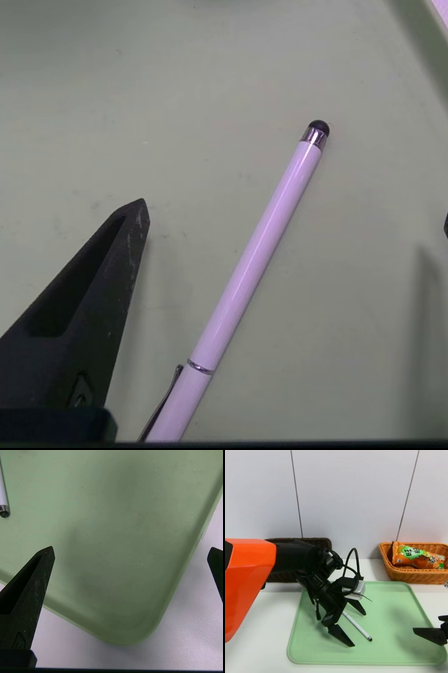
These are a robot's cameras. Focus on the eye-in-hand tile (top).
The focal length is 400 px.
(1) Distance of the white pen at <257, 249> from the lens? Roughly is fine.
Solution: 132 millimeters
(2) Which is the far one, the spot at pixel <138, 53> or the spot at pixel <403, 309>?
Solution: the spot at pixel <138, 53>
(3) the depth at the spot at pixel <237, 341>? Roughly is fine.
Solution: 133 millimeters
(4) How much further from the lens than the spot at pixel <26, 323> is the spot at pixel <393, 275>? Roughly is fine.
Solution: 52 millimeters
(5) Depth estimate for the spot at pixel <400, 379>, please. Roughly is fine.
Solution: 126 millimeters
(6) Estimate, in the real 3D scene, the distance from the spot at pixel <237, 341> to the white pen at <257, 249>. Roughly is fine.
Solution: 31 millimeters
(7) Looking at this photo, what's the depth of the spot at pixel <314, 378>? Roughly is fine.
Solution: 129 millimeters
